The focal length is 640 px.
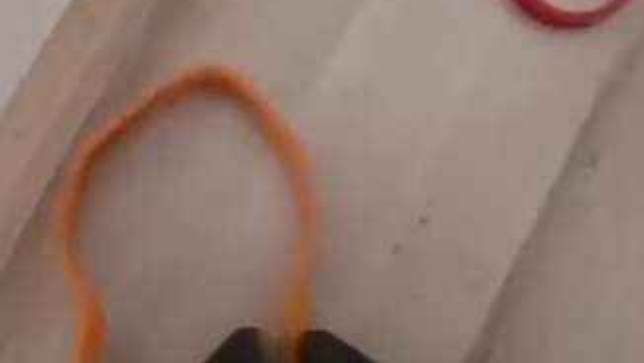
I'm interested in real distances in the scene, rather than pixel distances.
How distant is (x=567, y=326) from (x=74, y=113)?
9.0 cm

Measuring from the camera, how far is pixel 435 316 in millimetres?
109

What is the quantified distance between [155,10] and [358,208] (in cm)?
4.8

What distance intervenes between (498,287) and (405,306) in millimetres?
16

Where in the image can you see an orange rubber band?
[78, 247]

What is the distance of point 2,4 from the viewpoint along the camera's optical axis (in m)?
0.104

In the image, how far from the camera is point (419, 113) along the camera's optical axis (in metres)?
0.114

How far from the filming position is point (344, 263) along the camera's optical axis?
107 mm

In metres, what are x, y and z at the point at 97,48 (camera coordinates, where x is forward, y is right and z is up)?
(0.106, -0.038, 0.022)

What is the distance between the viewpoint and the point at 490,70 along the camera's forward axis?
4.64 inches

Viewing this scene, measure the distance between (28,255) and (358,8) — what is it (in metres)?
0.069

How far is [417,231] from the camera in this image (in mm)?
111

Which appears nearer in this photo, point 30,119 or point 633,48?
point 30,119

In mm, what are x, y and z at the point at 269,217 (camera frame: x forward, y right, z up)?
(106, -9, -6)

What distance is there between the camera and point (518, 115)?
0.117m

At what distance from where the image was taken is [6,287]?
0.096 meters

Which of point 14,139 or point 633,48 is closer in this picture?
point 14,139
